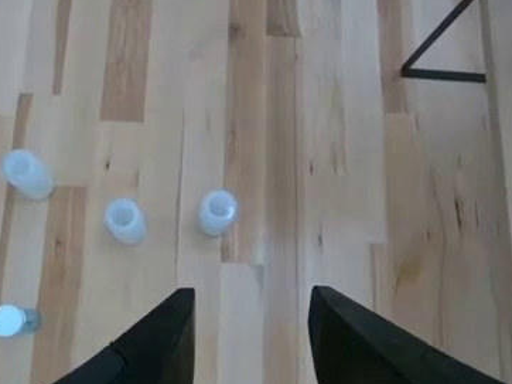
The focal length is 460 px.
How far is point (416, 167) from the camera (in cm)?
50.3
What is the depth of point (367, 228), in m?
0.48
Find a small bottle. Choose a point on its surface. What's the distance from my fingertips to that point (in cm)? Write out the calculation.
Where the fingertips would meet: at (253, 312), depth ≈ 10.9 cm
Small bottle: at (219, 207), depth ≈ 42.4 cm
Ahead = object depth - fingertip depth = 42.4 - 10.9 = 31.5 cm
Right of the fingertips ≈ -0.1 cm
Down from the fingertips ≈ -4.3 cm
Total distance = √(ahead² + right² + down²) = √(31.5² + (-0.1)² + (-4.3)²) = 31.8 cm
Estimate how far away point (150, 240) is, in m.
0.47
